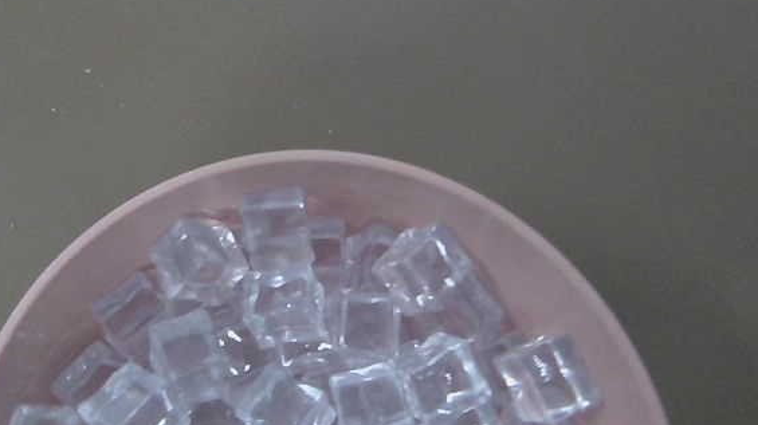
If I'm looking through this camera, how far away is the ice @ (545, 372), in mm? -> 212 mm.
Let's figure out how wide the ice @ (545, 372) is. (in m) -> 0.027 m.
